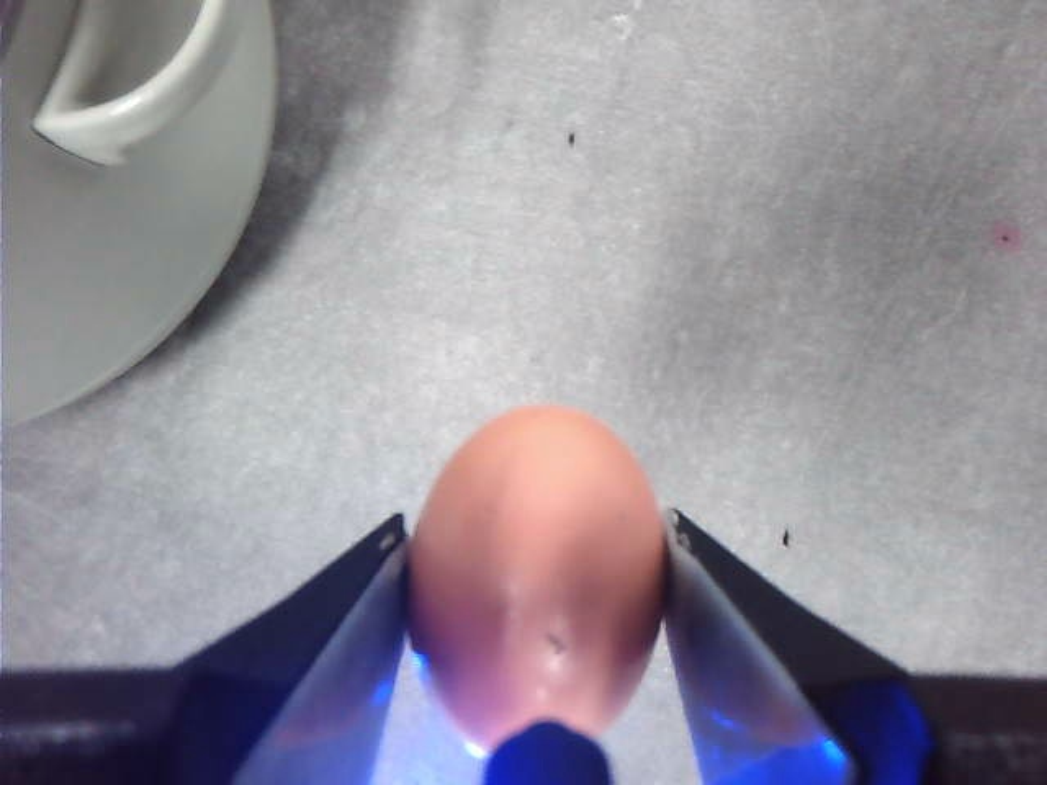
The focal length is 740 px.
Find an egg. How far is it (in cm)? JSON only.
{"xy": [535, 551], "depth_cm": 10.4}
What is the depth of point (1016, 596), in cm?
26.0
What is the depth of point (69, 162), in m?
0.176
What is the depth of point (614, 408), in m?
0.273
